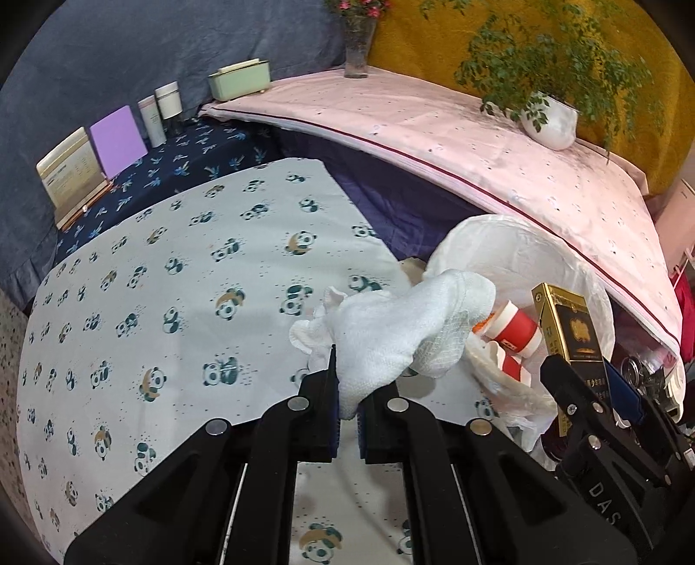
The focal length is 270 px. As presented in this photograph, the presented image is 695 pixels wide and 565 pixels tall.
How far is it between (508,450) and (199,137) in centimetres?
92.8

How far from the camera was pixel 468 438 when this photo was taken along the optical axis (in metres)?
0.059

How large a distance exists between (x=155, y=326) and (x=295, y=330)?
203 mm

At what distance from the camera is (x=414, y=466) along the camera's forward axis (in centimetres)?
5.1

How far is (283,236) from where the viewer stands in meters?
0.301

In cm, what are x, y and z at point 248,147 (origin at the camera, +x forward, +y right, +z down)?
(65.3, -28.5, -38.1)

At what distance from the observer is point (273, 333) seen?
0.741ft

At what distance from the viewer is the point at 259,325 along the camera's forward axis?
23.0 cm

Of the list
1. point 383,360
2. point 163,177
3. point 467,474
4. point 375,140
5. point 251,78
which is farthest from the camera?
point 251,78

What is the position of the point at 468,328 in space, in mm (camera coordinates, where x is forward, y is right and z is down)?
(111, 54, 21)

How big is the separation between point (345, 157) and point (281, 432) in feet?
2.224

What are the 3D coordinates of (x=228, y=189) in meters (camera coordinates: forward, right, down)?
(0.371, -0.188, -0.145)

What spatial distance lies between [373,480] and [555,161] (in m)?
0.670

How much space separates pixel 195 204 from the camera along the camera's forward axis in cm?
35.3

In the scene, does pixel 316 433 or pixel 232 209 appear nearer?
pixel 316 433

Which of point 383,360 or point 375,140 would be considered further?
point 375,140

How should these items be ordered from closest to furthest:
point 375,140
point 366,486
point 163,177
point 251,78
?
point 366,486, point 375,140, point 163,177, point 251,78

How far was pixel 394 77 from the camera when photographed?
834 mm

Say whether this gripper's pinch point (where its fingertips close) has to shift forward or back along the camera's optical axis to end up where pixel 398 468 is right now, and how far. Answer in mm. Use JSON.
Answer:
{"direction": "forward", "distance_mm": 26}

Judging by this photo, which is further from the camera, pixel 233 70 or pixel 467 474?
pixel 233 70

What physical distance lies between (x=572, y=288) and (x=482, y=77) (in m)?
0.550

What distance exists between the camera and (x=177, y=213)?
342 millimetres

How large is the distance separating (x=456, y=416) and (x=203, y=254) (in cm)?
31.3

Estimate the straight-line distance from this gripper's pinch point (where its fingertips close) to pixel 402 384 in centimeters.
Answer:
9.0

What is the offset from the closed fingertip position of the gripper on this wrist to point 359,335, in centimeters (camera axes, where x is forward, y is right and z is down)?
(-3.3, 0.4, -1.5)

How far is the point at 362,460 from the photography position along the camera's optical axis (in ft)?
0.532

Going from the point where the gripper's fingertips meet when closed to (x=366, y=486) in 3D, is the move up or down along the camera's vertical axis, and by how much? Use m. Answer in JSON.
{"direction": "down", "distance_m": 0.111}
